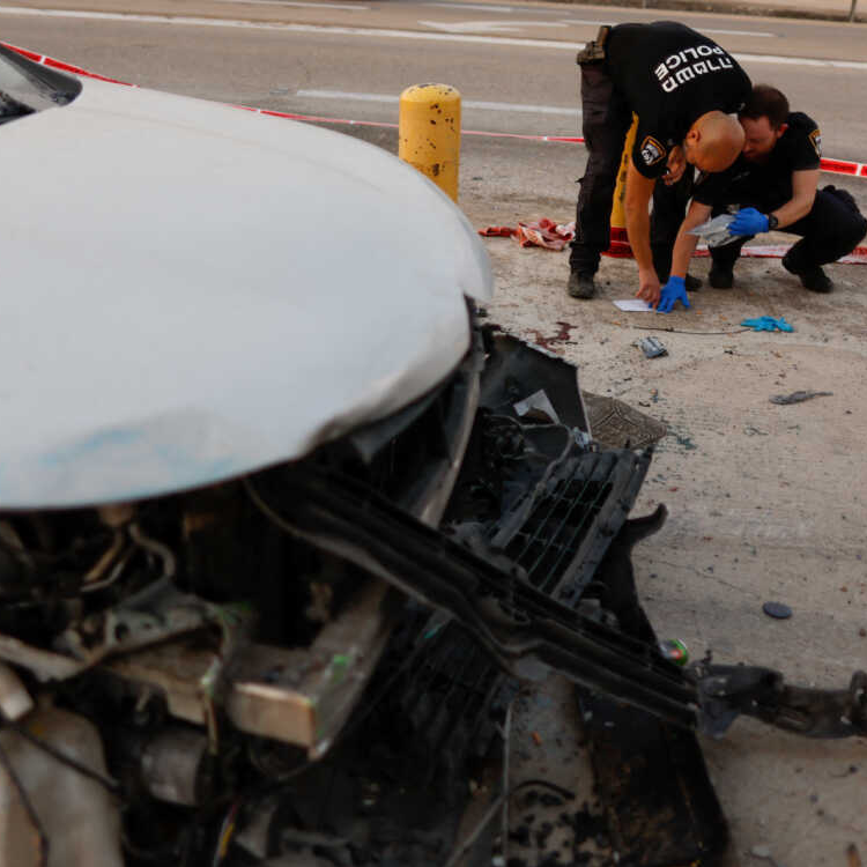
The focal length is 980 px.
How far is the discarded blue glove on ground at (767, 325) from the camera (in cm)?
494.9
